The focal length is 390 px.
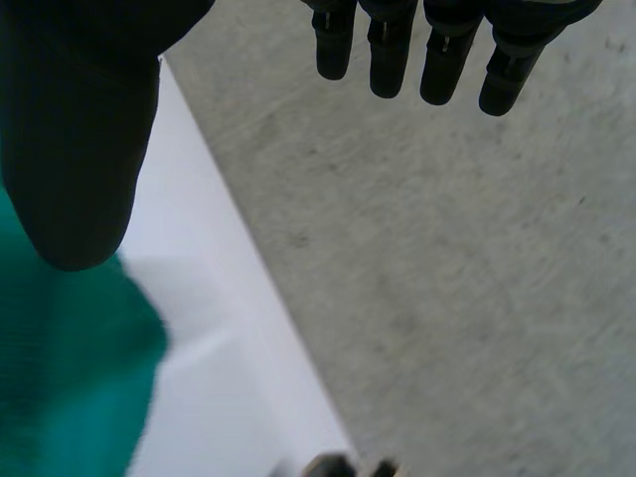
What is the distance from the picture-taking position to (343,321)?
0.60 metres

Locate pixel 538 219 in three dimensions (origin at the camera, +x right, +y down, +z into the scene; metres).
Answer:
(0.304, -0.022, 0.530)

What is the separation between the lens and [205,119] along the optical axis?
0.65m

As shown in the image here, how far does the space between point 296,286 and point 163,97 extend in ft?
1.14

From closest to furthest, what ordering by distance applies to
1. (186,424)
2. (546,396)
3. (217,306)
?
1. (186,424)
2. (217,306)
3. (546,396)

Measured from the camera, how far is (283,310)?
2.002 feet

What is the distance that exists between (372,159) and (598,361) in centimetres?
41.0

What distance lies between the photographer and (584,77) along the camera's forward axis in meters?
0.51

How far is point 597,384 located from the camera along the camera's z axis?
0.51 metres

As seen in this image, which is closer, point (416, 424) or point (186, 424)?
point (186, 424)

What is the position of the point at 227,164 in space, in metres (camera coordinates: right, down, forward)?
(-0.143, -0.116, 0.643)

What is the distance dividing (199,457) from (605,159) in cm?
58.3

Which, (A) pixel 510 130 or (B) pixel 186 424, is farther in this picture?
(A) pixel 510 130

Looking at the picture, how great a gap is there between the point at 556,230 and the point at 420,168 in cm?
19.9

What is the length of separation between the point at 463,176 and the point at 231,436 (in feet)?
1.44

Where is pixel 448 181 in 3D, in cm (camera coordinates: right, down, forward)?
(19.1, -7.7, 55.8)

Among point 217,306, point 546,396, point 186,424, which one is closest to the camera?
point 186,424

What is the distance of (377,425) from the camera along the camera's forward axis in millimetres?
587

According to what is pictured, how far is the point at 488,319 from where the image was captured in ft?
1.79

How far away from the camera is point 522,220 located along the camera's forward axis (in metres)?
0.54

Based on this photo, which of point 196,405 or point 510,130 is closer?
point 196,405

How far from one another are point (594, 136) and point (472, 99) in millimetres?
164

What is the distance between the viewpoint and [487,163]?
1.789ft
